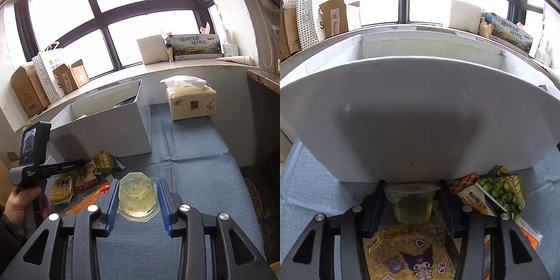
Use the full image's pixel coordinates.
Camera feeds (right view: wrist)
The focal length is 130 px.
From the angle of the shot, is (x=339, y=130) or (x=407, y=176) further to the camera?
(x=407, y=176)

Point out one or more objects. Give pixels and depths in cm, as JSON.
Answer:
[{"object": "white box", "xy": [415, 121], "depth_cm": 6.4}, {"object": "jelly cup", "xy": [413, 205], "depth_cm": 10.1}]

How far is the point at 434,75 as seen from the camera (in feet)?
0.152

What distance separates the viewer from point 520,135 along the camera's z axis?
0.081m

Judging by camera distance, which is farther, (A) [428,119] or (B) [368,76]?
(A) [428,119]

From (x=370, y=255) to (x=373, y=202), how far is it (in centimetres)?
5.0

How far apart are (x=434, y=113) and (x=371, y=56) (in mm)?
215

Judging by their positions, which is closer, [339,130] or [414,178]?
[339,130]

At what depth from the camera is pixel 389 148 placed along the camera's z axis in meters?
0.080

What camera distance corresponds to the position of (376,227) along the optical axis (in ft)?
0.225

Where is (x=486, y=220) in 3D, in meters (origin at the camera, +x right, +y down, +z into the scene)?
(0.044, 0.051, 0.066)

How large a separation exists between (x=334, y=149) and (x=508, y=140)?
127mm

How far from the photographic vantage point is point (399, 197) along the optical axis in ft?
0.328

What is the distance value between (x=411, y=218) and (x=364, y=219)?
44 mm

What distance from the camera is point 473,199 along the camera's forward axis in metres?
0.108

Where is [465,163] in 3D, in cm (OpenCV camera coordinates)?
(3.8, 2.0, 10.7)

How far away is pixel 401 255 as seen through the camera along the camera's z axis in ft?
0.241

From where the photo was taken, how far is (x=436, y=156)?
0.092 metres
